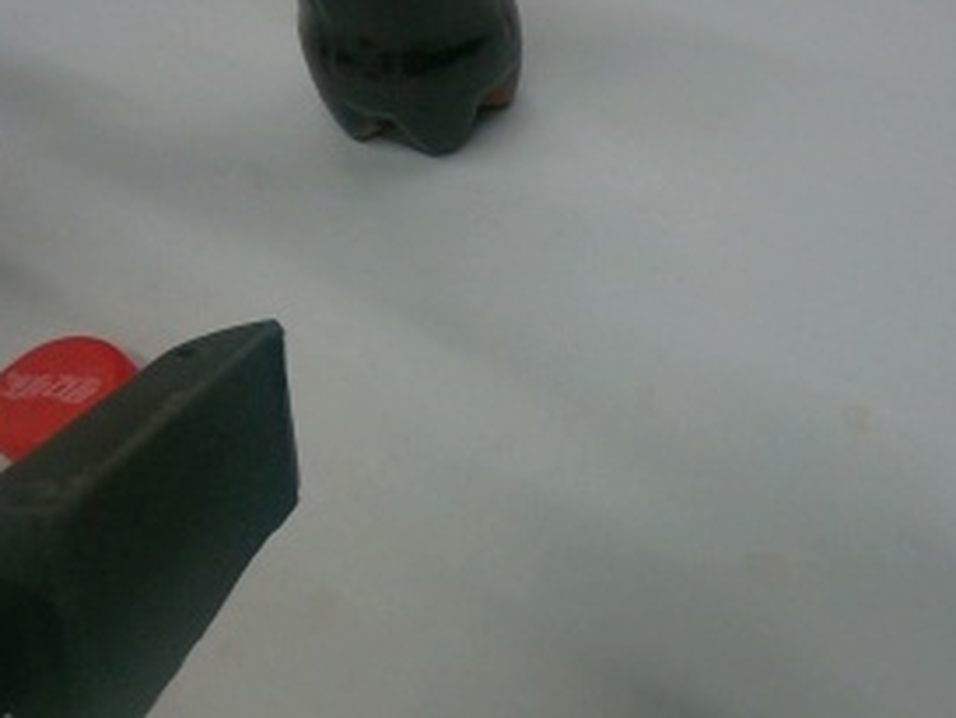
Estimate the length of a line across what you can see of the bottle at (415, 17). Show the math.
Actual span ≈ 5.7 cm
Endpoints: (299, 17), (516, 17)
Span in pixels = 516 − 299 = 217 px
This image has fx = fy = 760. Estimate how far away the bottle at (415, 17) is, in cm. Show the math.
Depth = focal length × actual span ÷ span in pixels = 760 × 5.7 ÷ 217 = 20.0 cm
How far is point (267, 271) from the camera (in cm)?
19.9
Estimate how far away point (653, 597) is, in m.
0.148
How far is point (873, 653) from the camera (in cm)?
14.2
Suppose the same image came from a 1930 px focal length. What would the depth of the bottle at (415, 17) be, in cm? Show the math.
Depth = focal length × actual span ÷ span in pixels = 1930 × 5.7 ÷ 217 = 50.7 cm
